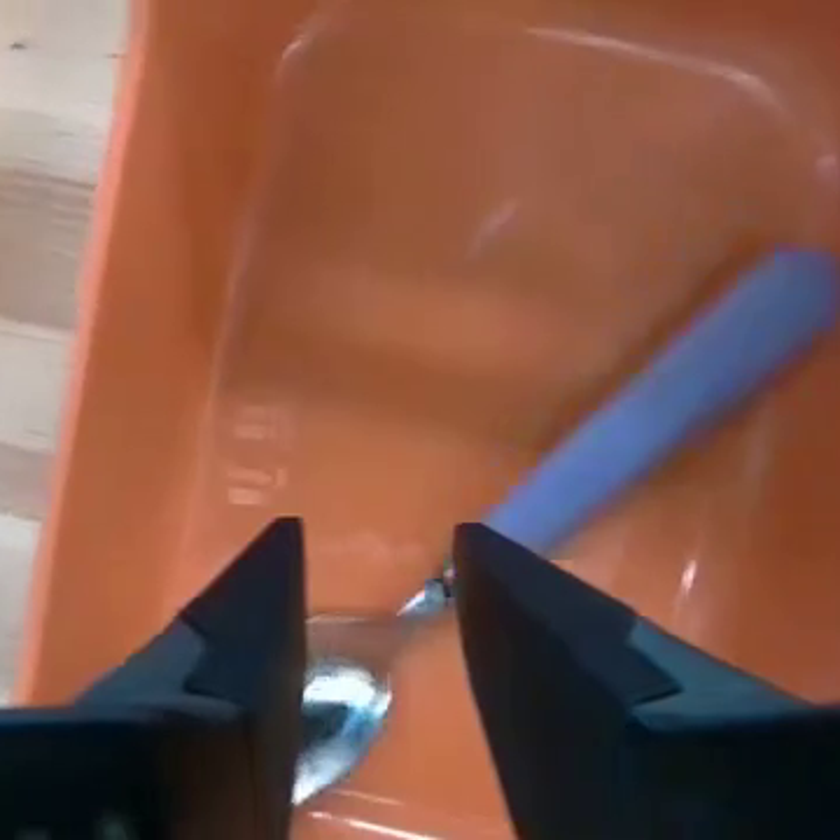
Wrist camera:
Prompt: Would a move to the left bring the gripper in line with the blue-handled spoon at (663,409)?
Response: nope

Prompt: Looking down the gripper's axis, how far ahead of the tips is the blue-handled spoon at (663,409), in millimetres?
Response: 49

